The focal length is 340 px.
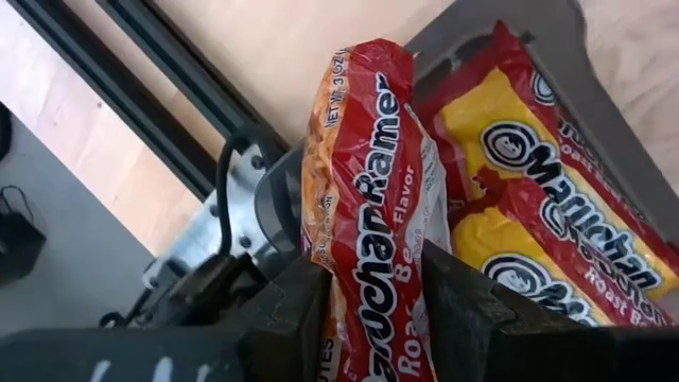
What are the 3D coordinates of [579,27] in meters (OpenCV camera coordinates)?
(0.109, -0.077, 0.156)

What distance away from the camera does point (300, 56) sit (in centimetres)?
20.1

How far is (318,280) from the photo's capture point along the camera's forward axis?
0.07 metres

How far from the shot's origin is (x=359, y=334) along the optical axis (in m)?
0.08

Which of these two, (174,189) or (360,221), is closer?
(360,221)

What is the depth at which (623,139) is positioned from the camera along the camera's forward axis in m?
0.17

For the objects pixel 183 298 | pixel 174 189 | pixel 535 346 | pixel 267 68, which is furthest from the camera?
pixel 174 189

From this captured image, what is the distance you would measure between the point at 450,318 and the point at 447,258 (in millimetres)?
15

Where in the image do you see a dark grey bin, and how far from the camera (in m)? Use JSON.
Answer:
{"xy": [578, 73], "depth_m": 0.162}

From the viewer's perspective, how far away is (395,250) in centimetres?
8.3

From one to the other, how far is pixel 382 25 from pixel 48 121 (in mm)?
282

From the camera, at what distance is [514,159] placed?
0.14 meters

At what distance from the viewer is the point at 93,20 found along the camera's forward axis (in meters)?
0.22

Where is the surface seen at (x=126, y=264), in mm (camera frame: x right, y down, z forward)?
(-1010, 331, 1598)

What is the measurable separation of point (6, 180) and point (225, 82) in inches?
82.38

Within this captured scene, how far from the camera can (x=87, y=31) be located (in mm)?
222

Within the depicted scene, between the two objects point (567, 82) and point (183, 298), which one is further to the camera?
point (567, 82)

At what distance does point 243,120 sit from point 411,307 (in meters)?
0.17
